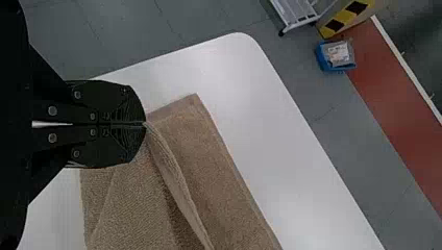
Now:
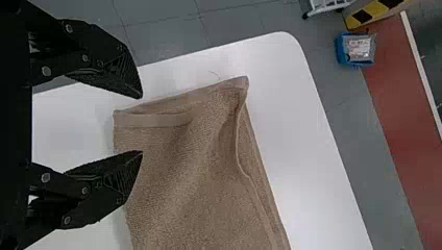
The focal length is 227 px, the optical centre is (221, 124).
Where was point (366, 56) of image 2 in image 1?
[347, 60]
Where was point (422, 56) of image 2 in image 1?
[402, 52]
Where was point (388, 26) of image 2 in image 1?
[362, 31]
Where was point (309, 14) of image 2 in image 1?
[284, 30]
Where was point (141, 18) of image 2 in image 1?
[128, 57]
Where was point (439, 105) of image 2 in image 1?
[432, 95]
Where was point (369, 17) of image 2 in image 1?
[341, 25]
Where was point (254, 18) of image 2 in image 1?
hidden
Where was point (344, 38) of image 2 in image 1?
[322, 46]
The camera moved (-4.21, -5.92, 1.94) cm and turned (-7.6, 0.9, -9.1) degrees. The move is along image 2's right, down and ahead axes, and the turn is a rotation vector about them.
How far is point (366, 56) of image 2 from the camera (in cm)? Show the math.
Same point in image 1: (347, 60)
Lens distortion: small
Without the rotation = (347, 60) rotated by (7.6, -0.9, 9.1) degrees = (359, 49)
Disparity in x = 359 − 366 = -7 px, too small to triangulate
Depth by eye ≈ 158.2 cm
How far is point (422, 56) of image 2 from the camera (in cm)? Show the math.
Same point in image 1: (402, 52)
Lens distortion: small
Without the rotation = (402, 52) rotated by (7.6, -0.9, 9.1) degrees = (416, 50)
Disparity in x = 416 − 422 = -6 px, too small to triangulate
Depth by eye ≈ 221.6 cm
